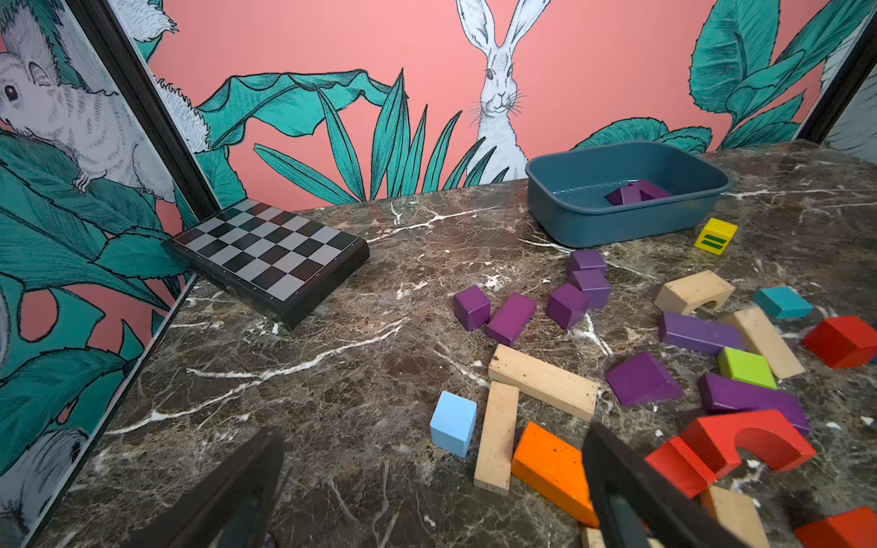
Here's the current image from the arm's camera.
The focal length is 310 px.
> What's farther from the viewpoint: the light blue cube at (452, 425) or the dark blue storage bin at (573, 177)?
the dark blue storage bin
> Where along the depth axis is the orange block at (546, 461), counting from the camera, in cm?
approximately 20.9 centimetres
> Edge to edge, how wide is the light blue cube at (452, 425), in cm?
approximately 3.2 centimetres
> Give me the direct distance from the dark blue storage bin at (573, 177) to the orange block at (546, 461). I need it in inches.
approximately 16.8 inches
